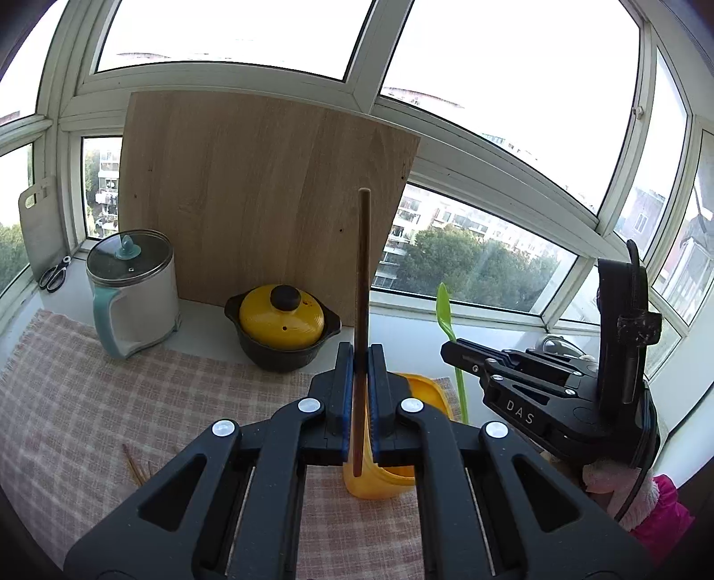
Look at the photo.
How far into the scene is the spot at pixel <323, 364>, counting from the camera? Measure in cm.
Somewhere near 48.6cm.

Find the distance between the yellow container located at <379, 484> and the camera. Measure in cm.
Maybe 23.5cm.

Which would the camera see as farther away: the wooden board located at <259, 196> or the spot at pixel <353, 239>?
It's the spot at pixel <353, 239>.

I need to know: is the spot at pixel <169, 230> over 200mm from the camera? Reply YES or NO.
YES

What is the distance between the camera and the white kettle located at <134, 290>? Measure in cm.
30.2cm from the camera.

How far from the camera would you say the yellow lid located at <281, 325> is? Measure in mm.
Approximately 406mm.

